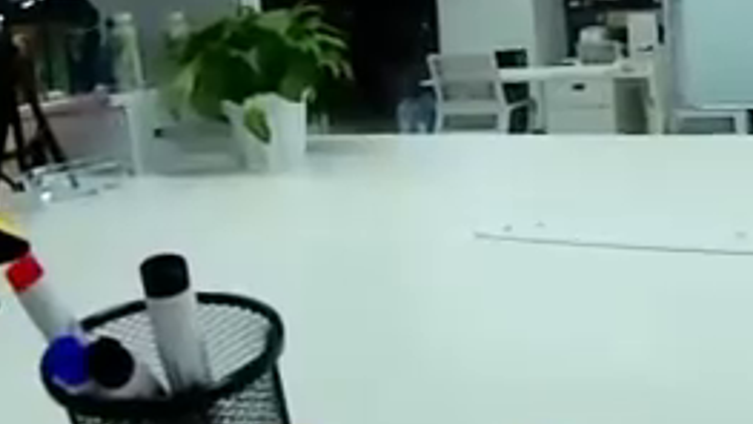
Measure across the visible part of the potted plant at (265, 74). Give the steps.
Actual size ≈ 26.8 cm
Endpoints: (227, 116), (322, 13)
Size in the image = √((322 − 227)² + (116 − 13)²) = 140 px
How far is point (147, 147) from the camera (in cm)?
115.0
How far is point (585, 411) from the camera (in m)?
0.28
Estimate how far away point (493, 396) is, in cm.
30.6
